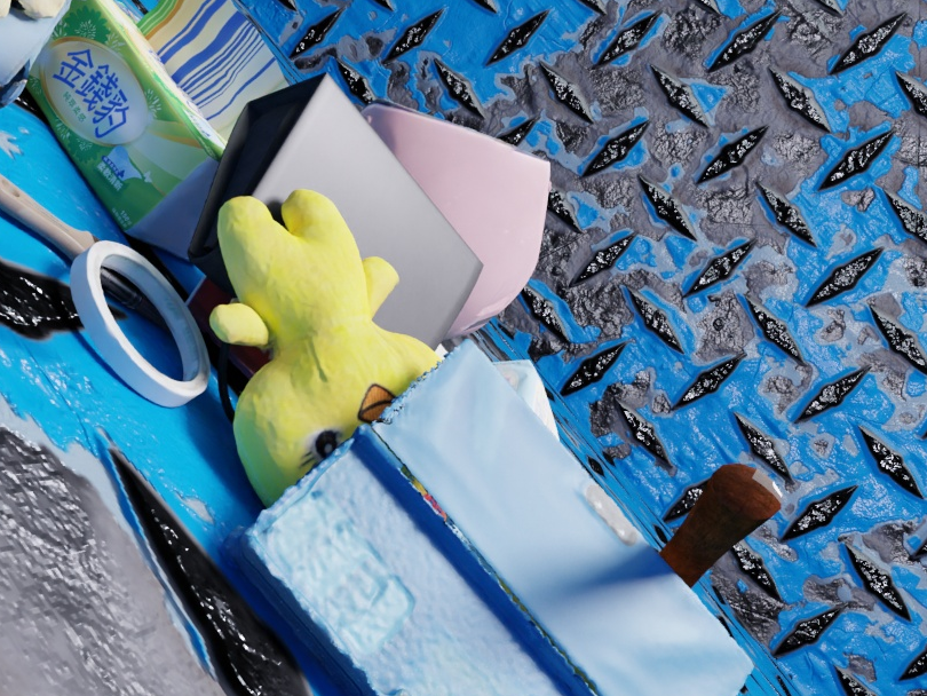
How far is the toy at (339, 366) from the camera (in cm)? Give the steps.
Opposite edges: (217, 213), (381, 415)
Actual span ≈ 14.0 cm
Apparent span = √((381 - 217)² + (415 - 213)²) = 260 px
Focal length ≈ 1050 px
Distance from the camera = focal length × actual span / apparent span = 1050 × 14.0 / 260 = 56.5 cm
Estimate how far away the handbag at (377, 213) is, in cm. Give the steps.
Opposite edges: (201, 210), (482, 264)
Actual span ≈ 17.3 cm
Apparent span = √((482 - 201)² + (264 - 210)²) = 286 px
Distance from the camera = focal length × actual span / apparent span = 1050 × 17.3 / 286 = 63.5 cm
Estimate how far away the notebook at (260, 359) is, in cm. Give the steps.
Opposite edges: (195, 289), (384, 318)
Actual span ≈ 12.7 cm
Apparent span = √((384 - 195)² + (318 - 289)²) = 191 px
Distance from the camera = focal length × actual span / apparent span = 1050 × 12.7 / 191 = 69.8 cm
